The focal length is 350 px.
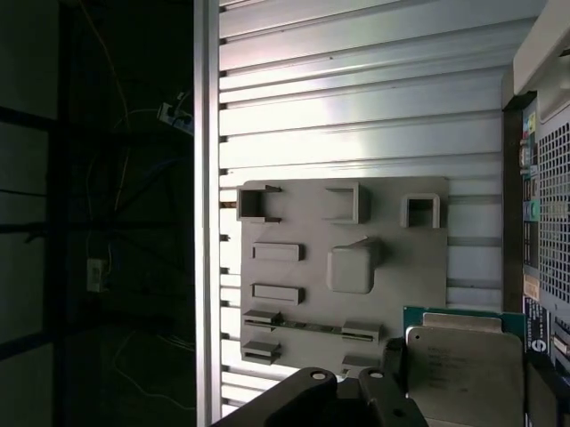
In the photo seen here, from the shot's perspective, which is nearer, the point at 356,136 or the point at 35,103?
the point at 356,136

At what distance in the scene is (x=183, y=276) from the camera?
1.358m

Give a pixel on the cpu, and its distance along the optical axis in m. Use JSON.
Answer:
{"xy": [463, 364], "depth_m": 0.148}

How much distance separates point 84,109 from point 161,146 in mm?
446

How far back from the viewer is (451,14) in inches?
11.85

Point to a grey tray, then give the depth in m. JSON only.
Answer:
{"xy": [343, 258], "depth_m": 0.212}

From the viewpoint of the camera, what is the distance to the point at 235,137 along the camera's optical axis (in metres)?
0.373

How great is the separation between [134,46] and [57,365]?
142.8 cm

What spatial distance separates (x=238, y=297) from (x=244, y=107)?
0.199m

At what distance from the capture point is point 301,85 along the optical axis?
347 millimetres

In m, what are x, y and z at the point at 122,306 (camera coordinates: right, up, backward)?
(-0.665, -0.357, -1.451)

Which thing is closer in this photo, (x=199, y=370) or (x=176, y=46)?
(x=199, y=370)

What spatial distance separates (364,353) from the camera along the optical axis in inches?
12.51

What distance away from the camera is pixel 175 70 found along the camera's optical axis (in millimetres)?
1366

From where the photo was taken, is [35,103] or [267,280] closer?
[267,280]

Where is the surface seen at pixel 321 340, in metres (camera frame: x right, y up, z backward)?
(0.035, -0.112, -0.329)

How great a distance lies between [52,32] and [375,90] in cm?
178.0

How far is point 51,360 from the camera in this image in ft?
5.172

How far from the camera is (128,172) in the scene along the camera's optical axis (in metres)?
1.438
